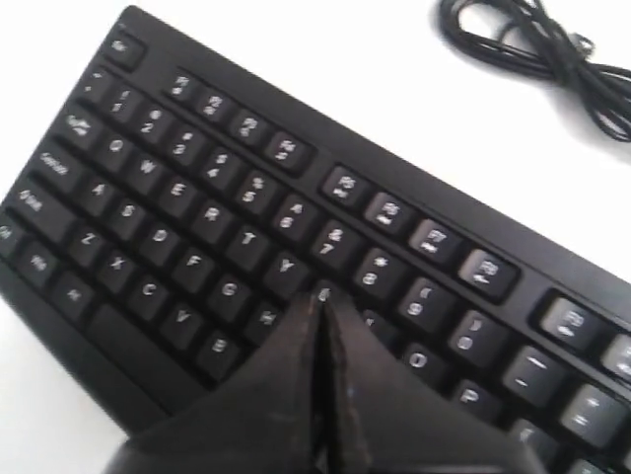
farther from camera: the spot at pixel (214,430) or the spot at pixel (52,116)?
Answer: spot at pixel (52,116)
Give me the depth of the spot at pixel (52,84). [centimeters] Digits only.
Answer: 24.7
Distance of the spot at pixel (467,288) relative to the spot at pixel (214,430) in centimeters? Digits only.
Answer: 12.0
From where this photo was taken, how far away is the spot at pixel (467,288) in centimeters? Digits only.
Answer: 16.1
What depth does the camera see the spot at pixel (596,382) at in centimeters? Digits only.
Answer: 14.5
